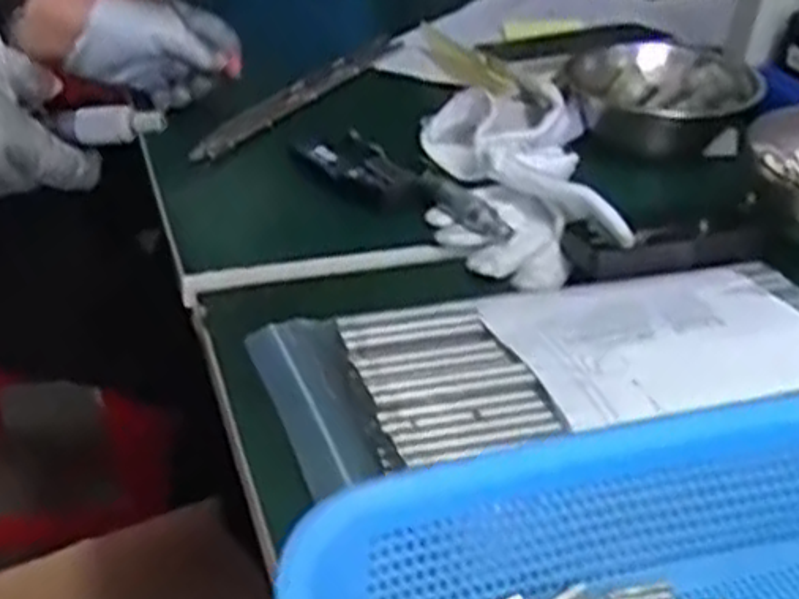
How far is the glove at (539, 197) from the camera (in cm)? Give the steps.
Edges: (467, 88), (558, 286)
Actual span: about 13.8 cm
Span in the image = sqrt((558 - 467)^2 + (286 - 88)^2) = 218 px
Focal length: about 1000 px
Depth = focal length * actual span / span in the image = 1000 * 13.8 / 218 = 63.3 cm
